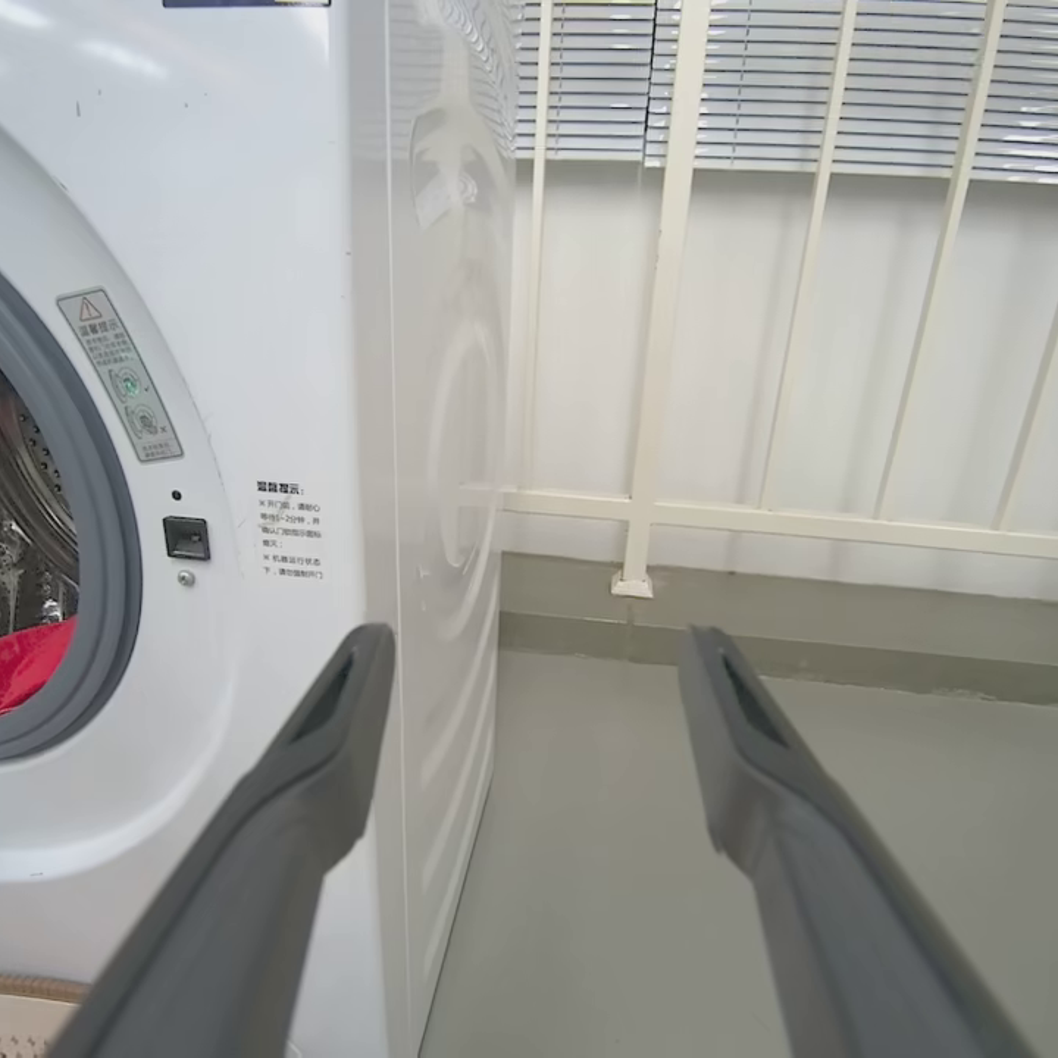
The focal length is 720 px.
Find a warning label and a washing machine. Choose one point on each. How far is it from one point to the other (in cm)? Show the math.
Warning label: pixel (85, 306), depth ≈ 32.6 cm
Washing machine: pixel (40, 262), depth ≈ 32.1 cm
Offset in the image plane ≈ 2.7 cm
Depth offset = 32.6 - 32.1 = 0.5 cm
Distance = √(offset in the image plane² + depth offset²) = √(2.7² + 0.5²) = 2.7 cm
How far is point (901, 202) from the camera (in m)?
1.083
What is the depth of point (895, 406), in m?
1.180
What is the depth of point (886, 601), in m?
1.270
